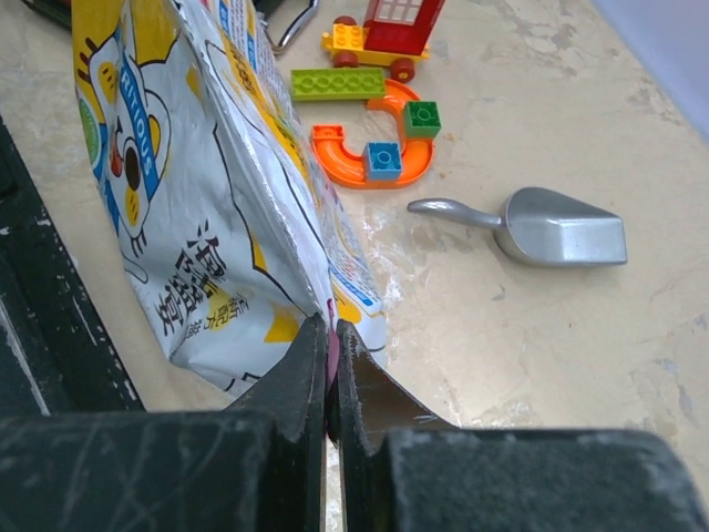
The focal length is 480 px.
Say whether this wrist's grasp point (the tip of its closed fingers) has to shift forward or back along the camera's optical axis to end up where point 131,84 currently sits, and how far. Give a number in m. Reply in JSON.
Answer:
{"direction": "forward", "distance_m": 0.064}

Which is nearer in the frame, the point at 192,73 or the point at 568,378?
the point at 192,73

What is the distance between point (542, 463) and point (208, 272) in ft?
0.598

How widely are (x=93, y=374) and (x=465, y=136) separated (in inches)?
17.17

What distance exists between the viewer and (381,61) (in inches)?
20.81

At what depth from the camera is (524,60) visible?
59.3cm

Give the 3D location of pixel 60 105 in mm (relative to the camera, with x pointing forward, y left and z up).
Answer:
(452, 284, 154)

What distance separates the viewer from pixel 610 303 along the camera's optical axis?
507mm

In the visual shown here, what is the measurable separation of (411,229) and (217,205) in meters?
0.326

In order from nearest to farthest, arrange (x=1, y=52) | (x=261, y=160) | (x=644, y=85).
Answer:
(x=261, y=160), (x=1, y=52), (x=644, y=85)

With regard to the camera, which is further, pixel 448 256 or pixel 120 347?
pixel 448 256

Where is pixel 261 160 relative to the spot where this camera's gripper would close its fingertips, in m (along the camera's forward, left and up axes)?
(0.009, 0.023, 0.063)

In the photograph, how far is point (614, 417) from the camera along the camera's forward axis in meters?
0.467

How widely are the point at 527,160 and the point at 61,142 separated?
481 millimetres

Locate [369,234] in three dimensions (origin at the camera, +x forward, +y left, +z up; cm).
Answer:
(47.6, -1.4, 3.1)

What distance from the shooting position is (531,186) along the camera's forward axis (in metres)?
0.484

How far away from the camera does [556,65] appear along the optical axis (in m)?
0.601

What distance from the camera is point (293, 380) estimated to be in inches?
3.72

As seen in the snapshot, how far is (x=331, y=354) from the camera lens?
11.8 cm

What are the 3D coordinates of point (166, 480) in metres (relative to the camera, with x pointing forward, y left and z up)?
(0.030, 0.012, -0.014)

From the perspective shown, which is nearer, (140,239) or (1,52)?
(140,239)

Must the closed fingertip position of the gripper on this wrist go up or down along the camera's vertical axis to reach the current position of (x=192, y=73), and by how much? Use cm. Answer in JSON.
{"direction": "up", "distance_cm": 9.9}

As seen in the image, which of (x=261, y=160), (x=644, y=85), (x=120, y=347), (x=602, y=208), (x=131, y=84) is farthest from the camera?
(x=644, y=85)

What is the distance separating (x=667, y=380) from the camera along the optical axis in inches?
19.34

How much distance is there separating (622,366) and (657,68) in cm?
40.3

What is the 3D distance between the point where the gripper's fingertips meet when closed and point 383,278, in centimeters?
31.8

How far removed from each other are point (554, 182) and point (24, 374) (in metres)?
0.544
